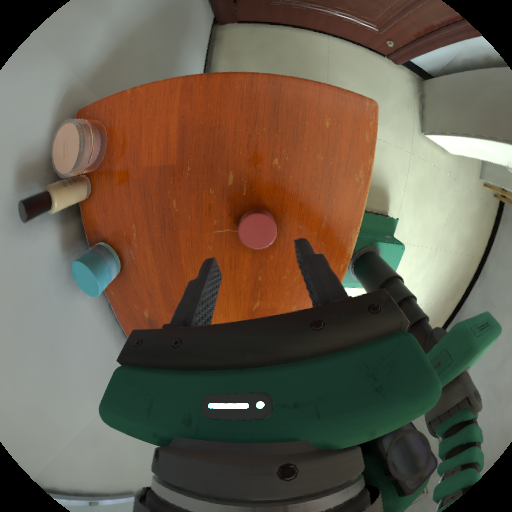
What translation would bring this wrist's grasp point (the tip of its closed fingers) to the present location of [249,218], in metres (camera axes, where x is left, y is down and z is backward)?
(0.007, -0.040, -0.035)

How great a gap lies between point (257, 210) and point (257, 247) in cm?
3.9

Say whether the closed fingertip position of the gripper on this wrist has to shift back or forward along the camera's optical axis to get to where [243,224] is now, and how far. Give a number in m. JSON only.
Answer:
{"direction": "forward", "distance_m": 0.038}

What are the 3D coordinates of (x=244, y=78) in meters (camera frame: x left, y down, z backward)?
(0.012, -0.178, -0.132)

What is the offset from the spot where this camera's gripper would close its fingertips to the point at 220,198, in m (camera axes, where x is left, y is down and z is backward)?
(0.038, -0.064, -0.043)

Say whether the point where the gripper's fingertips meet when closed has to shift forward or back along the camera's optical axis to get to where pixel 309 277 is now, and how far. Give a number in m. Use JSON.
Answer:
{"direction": "back", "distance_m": 0.051}

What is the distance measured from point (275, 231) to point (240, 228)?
0.036 metres

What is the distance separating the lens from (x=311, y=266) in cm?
10.8

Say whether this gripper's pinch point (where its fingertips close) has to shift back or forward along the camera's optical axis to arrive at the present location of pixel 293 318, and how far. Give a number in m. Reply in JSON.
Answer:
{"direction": "back", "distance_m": 0.091}

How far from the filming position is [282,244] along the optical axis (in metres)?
0.221

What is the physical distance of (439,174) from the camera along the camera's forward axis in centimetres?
78.6

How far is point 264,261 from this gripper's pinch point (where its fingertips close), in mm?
80

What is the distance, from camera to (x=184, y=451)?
0.078 ft

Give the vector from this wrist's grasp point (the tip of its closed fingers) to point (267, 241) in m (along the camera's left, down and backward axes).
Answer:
(-0.012, -0.018, -0.047)

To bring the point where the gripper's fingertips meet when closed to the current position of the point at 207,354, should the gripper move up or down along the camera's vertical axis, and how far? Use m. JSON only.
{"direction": "down", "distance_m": 0.030}

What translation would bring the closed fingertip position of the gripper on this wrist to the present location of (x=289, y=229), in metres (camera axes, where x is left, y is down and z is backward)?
(-0.038, -0.032, -0.060)

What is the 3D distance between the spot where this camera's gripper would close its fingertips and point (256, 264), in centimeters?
8.2

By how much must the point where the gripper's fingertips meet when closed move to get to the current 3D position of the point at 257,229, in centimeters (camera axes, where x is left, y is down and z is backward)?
(-0.1, -2.9, -4.0)

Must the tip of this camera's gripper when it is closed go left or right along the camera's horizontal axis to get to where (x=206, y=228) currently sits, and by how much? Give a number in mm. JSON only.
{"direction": "left", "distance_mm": 57}

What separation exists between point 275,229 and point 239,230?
0.121 feet
